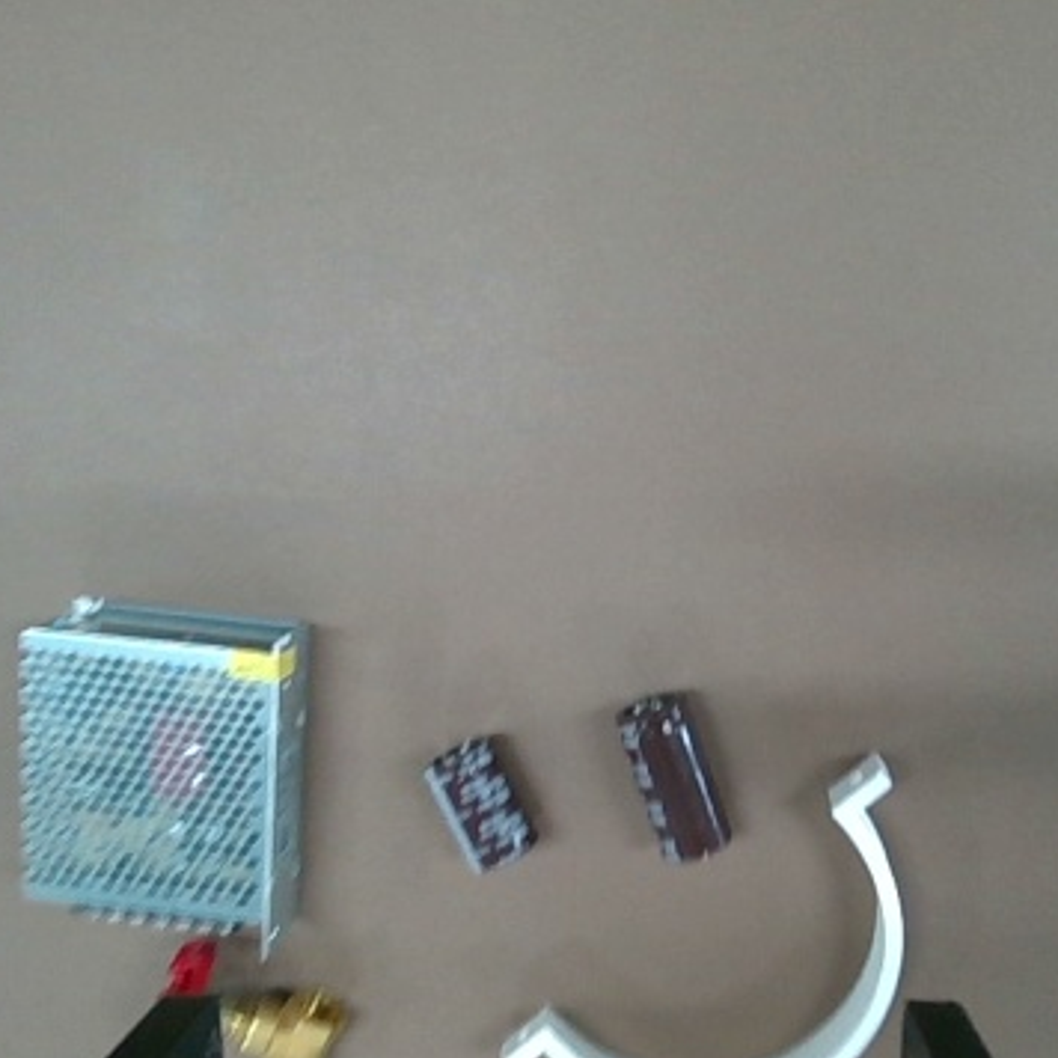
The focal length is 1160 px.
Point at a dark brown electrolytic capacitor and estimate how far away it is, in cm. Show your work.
Pixel: (661, 741)
Opposite edges: (646, 700), (702, 857)
Apparent size = sqrt((702 - 646)**2 + (857 - 700)**2) = 167 px
Real size ~ 6.5 cm
Distance from the camera = focal length * real size / apparent size = 1160 * 6.5 / 167 = 45.1 cm
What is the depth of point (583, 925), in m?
0.48
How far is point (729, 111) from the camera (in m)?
0.42
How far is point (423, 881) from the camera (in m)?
0.48
